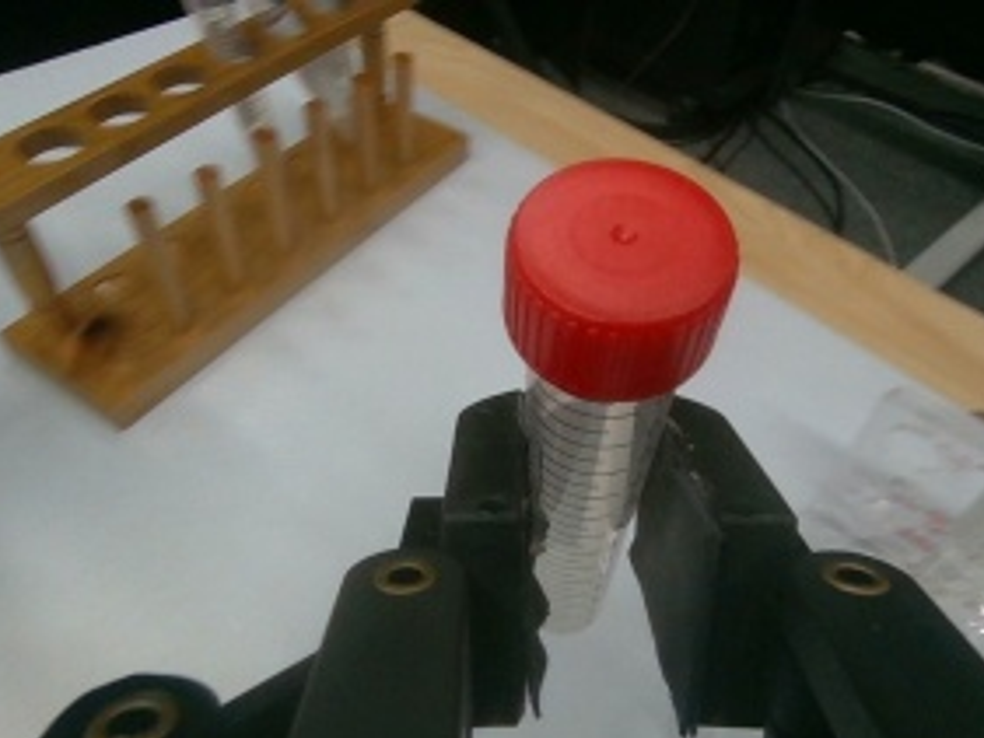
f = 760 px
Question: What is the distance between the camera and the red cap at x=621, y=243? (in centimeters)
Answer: 5.4 cm

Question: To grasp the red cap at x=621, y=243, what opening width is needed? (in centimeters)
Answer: 1.6 cm

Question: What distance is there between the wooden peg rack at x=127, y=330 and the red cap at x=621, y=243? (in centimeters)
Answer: 30.3 cm

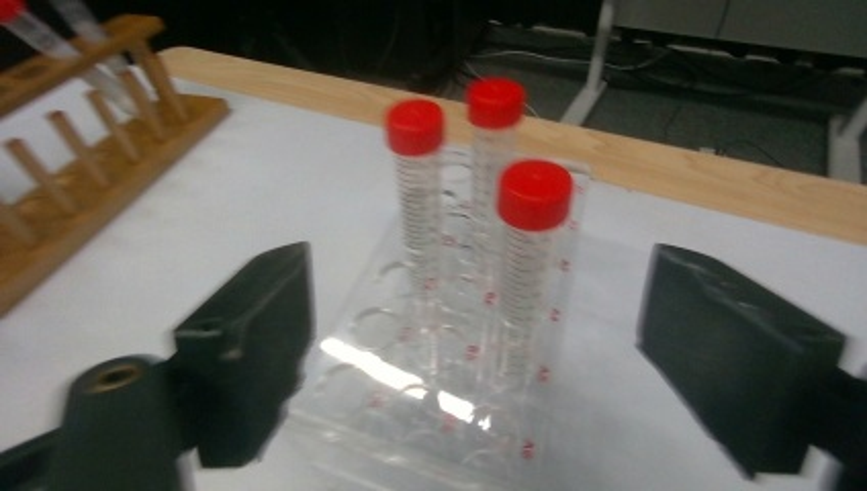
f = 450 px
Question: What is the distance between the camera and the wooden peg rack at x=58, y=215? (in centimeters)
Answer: 29.7 cm

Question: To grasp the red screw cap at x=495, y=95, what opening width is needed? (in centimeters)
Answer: 1.9 cm

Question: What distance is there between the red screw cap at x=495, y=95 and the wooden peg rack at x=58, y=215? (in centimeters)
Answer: 31.0 cm

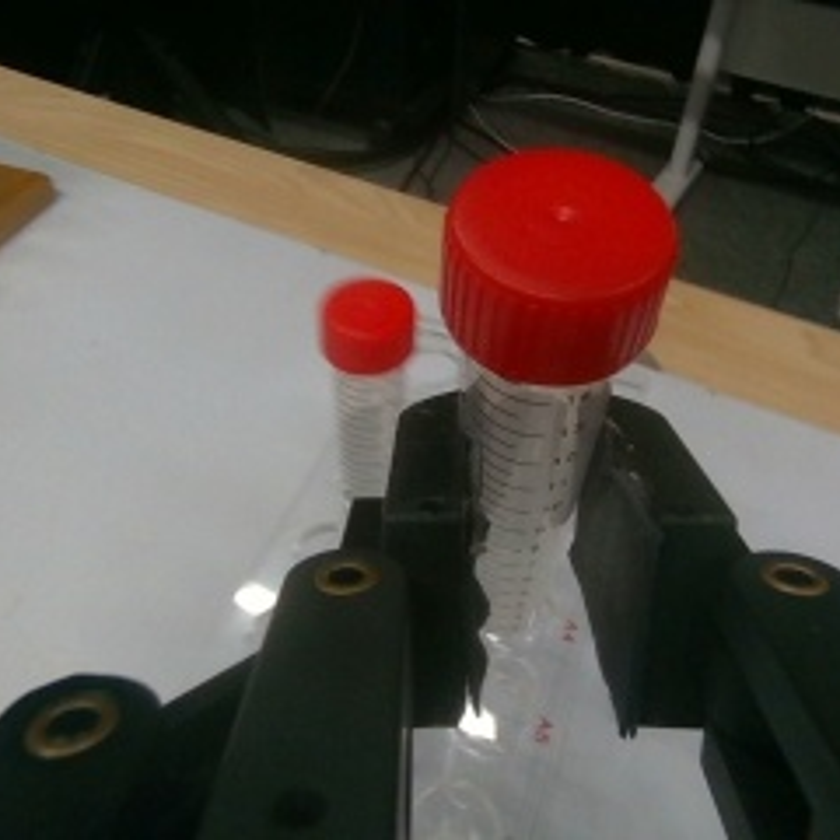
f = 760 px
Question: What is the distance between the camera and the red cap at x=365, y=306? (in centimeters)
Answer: 16.0 cm

